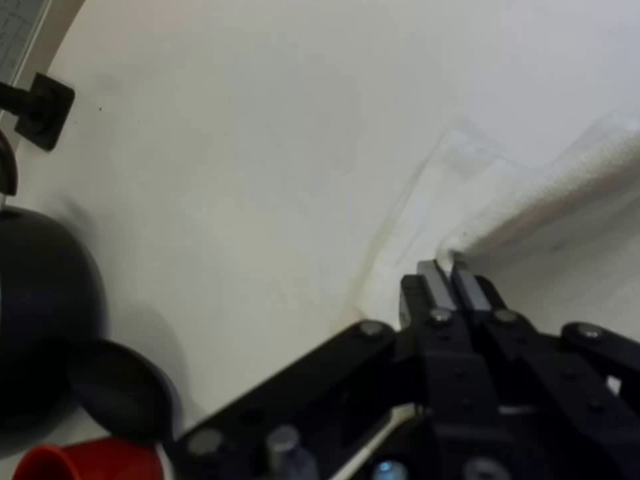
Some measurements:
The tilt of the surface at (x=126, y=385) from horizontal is 19°.
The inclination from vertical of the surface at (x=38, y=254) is 8°.
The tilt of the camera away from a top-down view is 32°.
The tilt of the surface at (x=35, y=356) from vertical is 10°.
